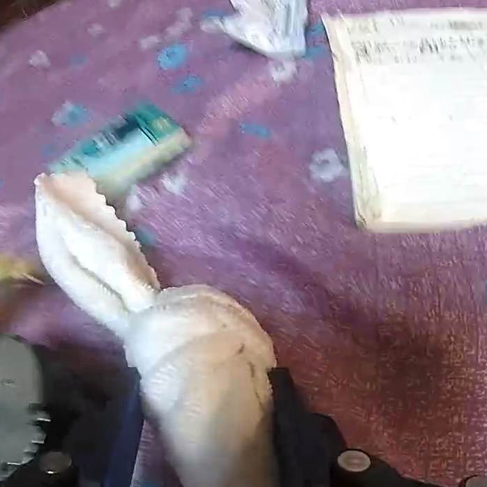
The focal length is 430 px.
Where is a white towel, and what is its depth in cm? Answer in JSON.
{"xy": [200, 363], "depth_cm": 11.0}
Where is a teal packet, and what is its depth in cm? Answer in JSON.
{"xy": [130, 147], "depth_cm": 22.3}
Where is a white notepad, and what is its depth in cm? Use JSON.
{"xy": [486, 112], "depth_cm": 17.2}
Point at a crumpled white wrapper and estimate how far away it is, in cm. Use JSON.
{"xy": [273, 21], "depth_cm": 27.4}
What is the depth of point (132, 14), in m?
0.409
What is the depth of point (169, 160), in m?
0.230
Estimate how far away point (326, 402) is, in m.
0.135
